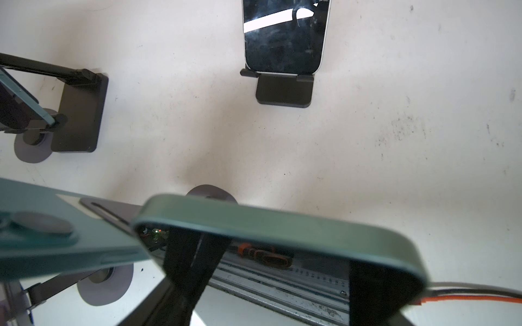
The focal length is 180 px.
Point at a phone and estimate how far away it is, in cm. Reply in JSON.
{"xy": [285, 25], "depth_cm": 20.9}
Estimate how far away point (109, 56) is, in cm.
30.3
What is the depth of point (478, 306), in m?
0.172
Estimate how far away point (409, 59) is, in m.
0.227
